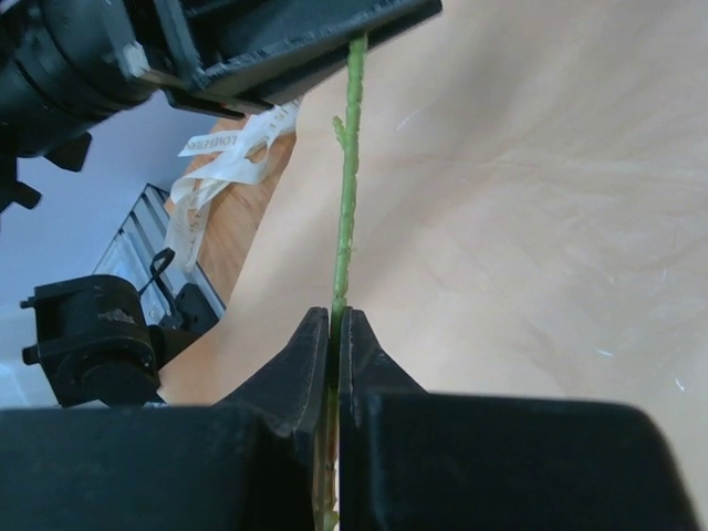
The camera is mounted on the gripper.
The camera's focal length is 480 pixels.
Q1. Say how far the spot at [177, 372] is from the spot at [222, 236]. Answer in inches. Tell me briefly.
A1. That's roughly 6.2 inches.

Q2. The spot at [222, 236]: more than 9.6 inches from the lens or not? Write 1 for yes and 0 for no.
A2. 1

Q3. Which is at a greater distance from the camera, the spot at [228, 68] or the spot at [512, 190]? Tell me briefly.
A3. The spot at [512, 190] is the more distant one.

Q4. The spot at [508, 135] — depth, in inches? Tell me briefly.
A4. 12.2 inches or so.

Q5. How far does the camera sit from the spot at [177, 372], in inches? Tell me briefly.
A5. Roughly 14.6 inches.

